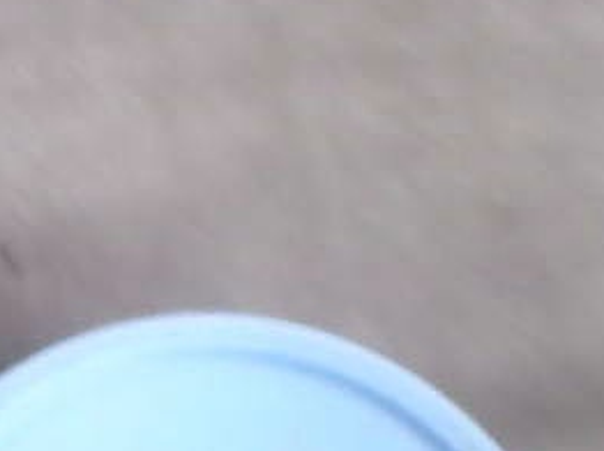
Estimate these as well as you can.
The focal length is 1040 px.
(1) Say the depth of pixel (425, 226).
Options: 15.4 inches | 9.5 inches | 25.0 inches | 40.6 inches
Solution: 9.5 inches
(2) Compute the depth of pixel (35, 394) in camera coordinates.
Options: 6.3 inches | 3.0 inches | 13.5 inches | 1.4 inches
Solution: 3.0 inches
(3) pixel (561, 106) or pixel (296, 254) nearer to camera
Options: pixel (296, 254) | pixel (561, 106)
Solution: pixel (296, 254)
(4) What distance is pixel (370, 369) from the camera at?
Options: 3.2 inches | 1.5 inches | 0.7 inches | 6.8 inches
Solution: 3.2 inches
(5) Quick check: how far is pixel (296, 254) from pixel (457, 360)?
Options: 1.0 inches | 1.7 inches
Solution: 1.7 inches
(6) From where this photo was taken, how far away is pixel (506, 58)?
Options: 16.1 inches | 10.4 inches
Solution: 10.4 inches
